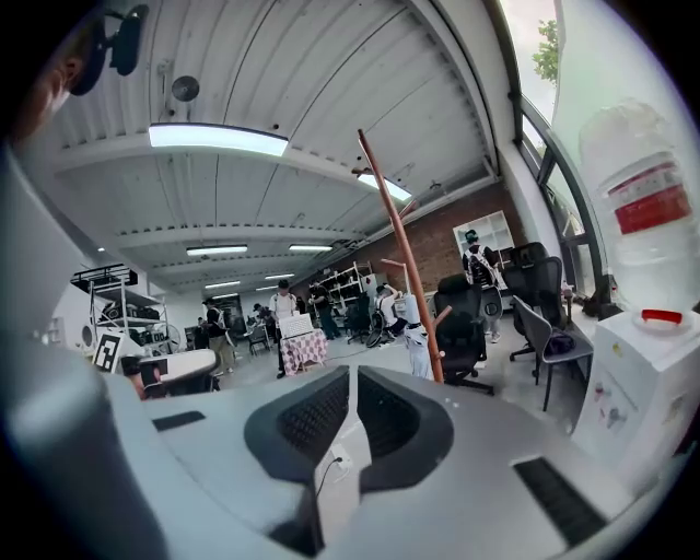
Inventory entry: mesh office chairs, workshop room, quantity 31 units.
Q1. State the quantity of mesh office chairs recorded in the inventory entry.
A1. The recorded quantity is 31 units.

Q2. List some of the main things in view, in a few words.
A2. Water dispenser, office chairs, wooden pole, people, shelves, ceiling lights

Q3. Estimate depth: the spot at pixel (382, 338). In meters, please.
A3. 3.51 m.

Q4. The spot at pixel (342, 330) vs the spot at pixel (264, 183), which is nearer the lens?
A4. The spot at pixel (264, 183).

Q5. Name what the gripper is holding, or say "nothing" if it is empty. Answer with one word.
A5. Nothing

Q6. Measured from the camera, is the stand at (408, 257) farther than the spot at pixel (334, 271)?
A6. No.

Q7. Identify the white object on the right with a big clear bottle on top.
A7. It is a water dispenser.

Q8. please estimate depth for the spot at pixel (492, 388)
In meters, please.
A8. 1.01 m.

